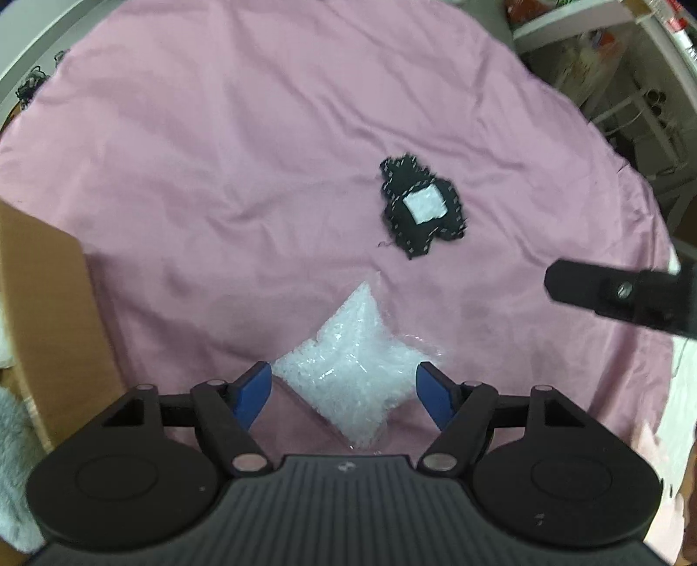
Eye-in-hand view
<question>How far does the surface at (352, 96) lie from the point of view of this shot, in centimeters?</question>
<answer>roughly 21.9cm</answer>
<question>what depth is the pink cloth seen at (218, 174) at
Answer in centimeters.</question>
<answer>roughly 18.4cm</answer>
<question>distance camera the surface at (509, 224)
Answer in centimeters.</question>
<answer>roughly 23.9cm</answer>
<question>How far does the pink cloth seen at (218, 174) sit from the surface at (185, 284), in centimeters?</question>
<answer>roughly 7.2cm</answer>
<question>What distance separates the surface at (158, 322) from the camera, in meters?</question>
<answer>roughly 0.162m</answer>
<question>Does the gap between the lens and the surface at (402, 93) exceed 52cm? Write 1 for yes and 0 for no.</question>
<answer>0</answer>
